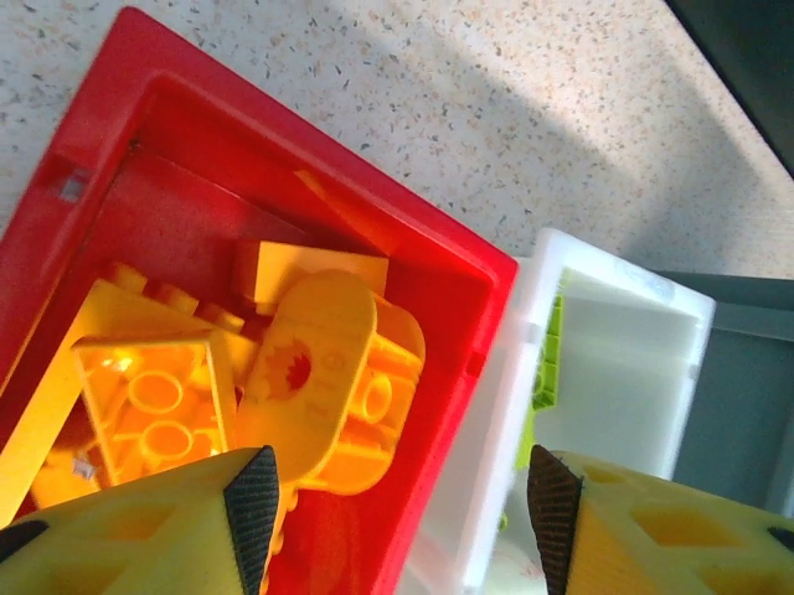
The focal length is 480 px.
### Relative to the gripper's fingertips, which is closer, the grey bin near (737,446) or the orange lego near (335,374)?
orange lego

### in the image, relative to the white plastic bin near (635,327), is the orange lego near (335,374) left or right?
left

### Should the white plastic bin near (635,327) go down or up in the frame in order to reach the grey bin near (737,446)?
down

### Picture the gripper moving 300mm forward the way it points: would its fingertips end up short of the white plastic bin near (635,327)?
Nope.

